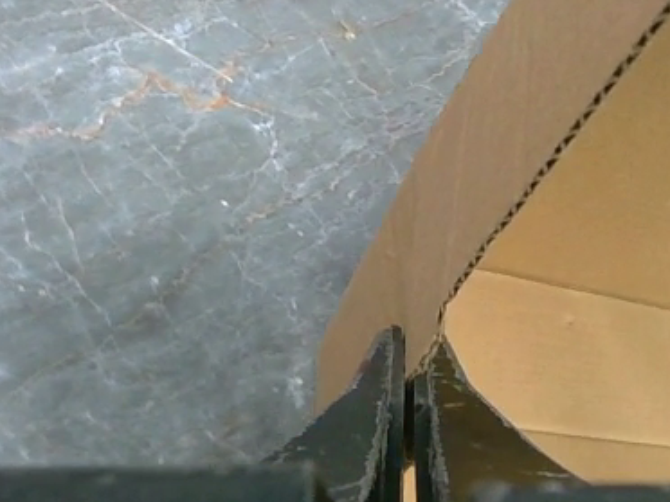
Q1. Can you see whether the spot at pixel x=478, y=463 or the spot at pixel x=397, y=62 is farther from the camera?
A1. That would be the spot at pixel x=397, y=62.

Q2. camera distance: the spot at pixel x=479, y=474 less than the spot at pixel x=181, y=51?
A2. yes

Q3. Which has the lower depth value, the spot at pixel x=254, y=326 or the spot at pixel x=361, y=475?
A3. That's the spot at pixel x=361, y=475.

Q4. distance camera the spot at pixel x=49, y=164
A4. Depth: 24.7cm.

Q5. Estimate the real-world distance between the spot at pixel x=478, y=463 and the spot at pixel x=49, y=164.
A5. I get 20.6cm.

